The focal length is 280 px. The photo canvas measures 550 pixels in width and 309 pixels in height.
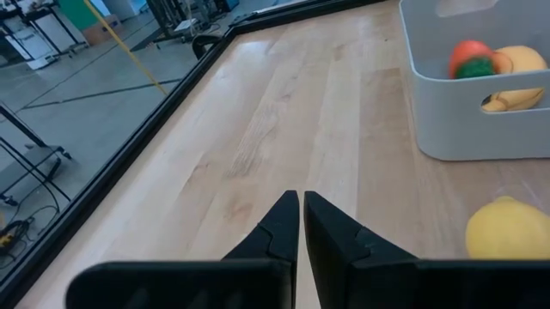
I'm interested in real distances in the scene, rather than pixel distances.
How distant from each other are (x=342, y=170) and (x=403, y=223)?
74mm

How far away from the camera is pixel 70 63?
172.34 inches

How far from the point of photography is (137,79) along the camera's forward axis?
313.5cm

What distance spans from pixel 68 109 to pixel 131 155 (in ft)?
11.55

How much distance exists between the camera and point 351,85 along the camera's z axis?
358 mm

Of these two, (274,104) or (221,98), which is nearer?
(274,104)

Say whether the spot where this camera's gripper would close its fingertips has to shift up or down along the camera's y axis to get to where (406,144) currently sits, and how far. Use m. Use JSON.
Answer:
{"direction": "up", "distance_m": 0.031}

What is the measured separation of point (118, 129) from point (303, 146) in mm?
2474

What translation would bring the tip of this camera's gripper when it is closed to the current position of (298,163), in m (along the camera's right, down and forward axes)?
(0.011, -0.013, 0.174)

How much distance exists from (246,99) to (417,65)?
0.23 m

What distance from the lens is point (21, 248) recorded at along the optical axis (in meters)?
1.61

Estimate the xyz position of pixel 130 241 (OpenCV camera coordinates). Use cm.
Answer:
(-14.7, 8.4, 27.5)

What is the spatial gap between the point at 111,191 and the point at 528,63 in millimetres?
458

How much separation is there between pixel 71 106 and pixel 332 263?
3.96 meters

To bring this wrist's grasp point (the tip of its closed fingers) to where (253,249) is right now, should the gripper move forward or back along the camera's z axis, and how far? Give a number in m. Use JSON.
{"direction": "back", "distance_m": 0.047}

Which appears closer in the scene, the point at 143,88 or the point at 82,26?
the point at 143,88

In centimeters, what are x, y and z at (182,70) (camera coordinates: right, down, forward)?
(-97.5, -89.4, 285.6)

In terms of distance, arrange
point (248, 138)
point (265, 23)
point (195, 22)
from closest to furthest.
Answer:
point (248, 138), point (265, 23), point (195, 22)

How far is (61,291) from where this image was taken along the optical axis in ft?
0.84

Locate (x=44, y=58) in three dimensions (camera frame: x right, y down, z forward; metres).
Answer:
(-3.786, -1.607, 4.475)

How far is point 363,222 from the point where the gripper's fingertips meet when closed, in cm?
12.2

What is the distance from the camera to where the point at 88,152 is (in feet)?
7.23

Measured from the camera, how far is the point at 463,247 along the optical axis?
0.18 m

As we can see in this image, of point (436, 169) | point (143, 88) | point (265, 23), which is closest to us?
point (436, 169)

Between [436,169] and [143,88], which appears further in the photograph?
[143,88]

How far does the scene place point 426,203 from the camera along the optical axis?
208 mm

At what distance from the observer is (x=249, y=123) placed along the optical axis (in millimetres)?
366
